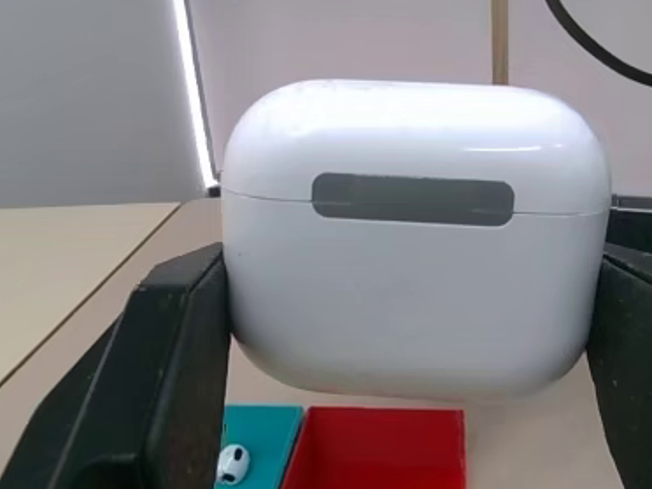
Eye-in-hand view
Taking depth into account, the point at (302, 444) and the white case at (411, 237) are 24.4 cm apart.
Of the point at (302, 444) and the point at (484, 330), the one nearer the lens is the point at (484, 330).
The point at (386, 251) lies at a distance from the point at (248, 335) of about 2.4 cm.
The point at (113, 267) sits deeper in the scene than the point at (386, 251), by 53.3 cm.
